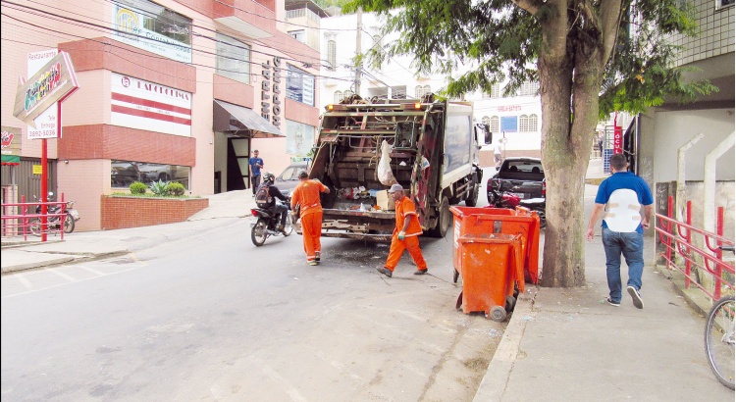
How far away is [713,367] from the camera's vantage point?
162 inches

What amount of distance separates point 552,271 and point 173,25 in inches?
655

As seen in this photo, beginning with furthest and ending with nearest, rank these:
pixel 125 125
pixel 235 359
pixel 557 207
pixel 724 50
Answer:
1. pixel 125 125
2. pixel 724 50
3. pixel 557 207
4. pixel 235 359

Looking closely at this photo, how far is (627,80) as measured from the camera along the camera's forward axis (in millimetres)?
9688

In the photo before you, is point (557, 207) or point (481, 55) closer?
point (557, 207)

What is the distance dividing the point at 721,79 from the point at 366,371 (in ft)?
33.1

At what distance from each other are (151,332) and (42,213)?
8592 millimetres

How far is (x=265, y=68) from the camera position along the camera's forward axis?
2464 cm

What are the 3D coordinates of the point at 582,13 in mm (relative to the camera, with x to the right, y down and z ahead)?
(2680, -2348, 7086)

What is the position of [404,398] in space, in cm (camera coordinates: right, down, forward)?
(27, 145, 415)

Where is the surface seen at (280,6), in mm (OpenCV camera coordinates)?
(-4090, -9071, 26406)

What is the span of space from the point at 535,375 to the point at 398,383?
1.04m

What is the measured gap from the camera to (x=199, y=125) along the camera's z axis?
2072cm

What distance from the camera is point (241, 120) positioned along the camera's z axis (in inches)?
837

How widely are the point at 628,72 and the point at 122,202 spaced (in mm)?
13838

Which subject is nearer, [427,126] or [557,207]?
[557,207]

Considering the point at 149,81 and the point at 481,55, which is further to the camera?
the point at 149,81

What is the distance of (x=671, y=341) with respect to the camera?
4957mm

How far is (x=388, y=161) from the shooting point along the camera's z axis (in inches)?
383

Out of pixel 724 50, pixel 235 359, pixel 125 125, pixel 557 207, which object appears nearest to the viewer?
pixel 235 359

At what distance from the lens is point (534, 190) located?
46.0ft

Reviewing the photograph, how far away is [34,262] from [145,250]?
2305 mm

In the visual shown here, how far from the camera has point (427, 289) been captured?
7734 mm
